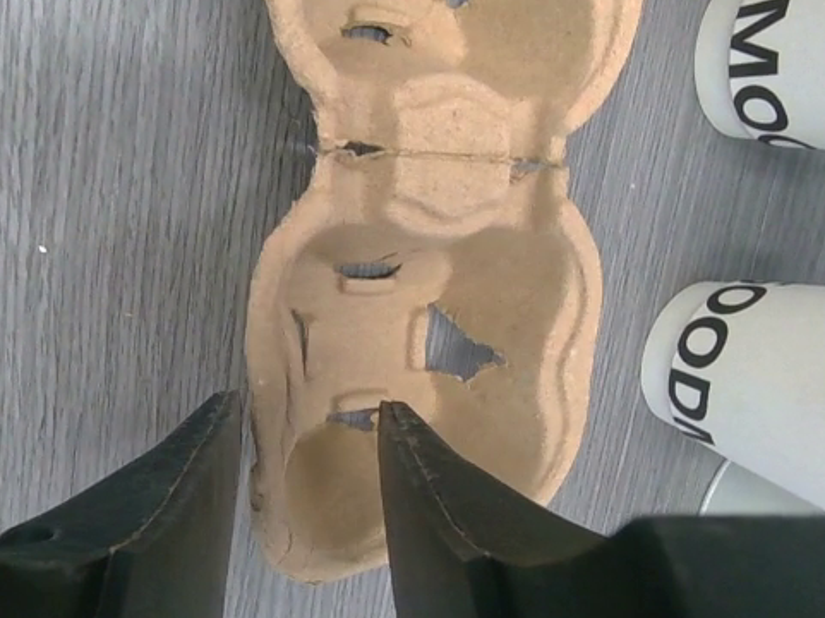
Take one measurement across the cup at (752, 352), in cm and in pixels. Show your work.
True span ≈ 6.7 cm
Edges: (752, 282), (752, 471)
Apparent span = 471 - 282 = 189 px
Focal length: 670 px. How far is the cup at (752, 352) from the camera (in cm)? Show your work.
Depth = focal length × true span / apparent span = 670 × 6.7 / 189 = 23.8 cm
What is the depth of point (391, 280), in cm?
20.4
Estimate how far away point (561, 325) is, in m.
0.18
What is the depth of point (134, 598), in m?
0.06
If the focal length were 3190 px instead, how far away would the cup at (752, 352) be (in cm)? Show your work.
Depth = focal length × true span / apparent span = 3190 × 6.7 / 189 = 113.1 cm
